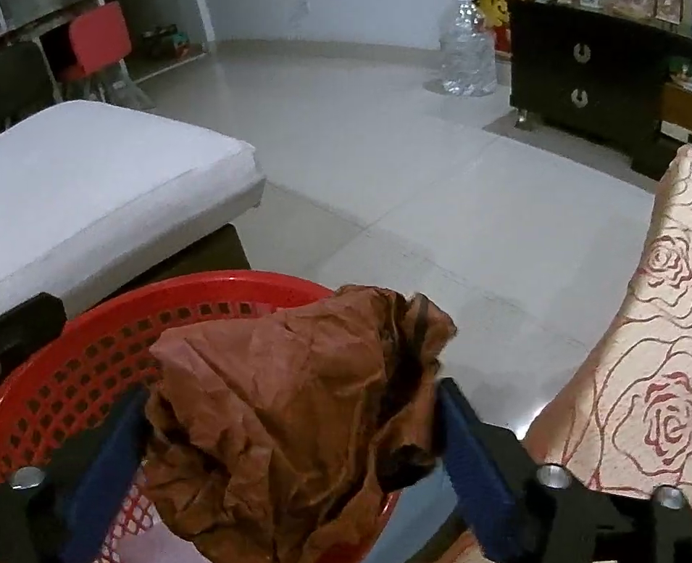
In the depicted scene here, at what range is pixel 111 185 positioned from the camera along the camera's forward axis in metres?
0.44

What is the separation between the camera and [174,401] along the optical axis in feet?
0.33

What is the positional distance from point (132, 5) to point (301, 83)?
122.13 inches

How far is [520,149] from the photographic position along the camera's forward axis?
49.85 inches

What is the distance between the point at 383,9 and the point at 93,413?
7.576 ft

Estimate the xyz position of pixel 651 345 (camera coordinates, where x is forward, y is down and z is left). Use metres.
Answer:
(0.238, 0.041, -0.199)

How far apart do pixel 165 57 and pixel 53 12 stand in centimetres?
163.0

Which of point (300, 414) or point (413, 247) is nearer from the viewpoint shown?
point (300, 414)

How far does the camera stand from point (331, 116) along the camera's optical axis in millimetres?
1646

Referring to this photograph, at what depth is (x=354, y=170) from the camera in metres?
1.30

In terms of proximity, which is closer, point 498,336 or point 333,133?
point 498,336

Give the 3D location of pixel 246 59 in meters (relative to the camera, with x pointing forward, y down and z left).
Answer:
(2.678, -1.483, 0.635)

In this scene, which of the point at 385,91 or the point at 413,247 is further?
the point at 385,91

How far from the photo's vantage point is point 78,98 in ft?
6.67

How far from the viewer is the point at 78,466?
0.238 ft

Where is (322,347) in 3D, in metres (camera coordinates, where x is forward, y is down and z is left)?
(0.113, 0.017, 0.006)

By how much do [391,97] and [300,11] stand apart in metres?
1.21

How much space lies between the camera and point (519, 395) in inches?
26.69

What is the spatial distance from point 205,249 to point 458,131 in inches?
44.68

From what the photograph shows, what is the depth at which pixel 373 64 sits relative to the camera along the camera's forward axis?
2.12 meters

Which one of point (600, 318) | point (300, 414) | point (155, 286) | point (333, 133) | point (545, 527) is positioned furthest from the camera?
point (333, 133)

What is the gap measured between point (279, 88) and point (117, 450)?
7.238 ft

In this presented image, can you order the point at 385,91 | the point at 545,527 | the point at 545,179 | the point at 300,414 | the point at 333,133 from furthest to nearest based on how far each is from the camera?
1. the point at 385,91
2. the point at 333,133
3. the point at 545,179
4. the point at 300,414
5. the point at 545,527
